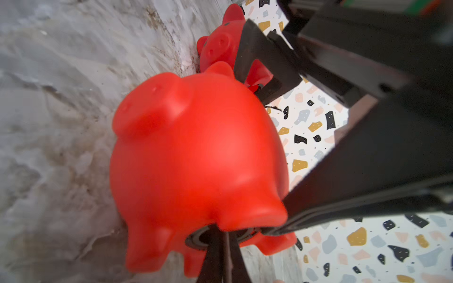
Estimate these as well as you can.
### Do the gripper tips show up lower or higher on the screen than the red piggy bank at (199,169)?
Lower.

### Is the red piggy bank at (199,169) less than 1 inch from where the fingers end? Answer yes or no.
No.

